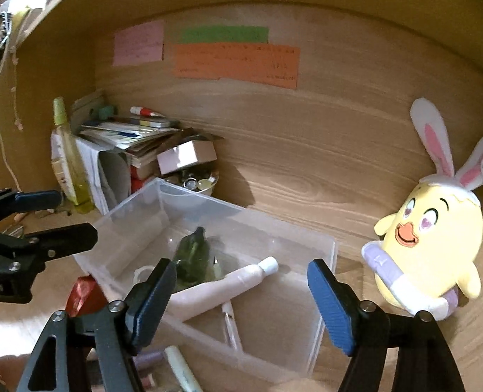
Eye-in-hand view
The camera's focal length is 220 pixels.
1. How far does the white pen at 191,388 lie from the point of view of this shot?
132 millimetres.
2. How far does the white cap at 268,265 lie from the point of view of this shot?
254 millimetres.
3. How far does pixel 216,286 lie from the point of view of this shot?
224 millimetres.
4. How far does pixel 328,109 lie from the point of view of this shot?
271 millimetres.
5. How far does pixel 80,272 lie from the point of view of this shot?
231 millimetres.
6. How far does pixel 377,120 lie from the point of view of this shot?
247 millimetres.
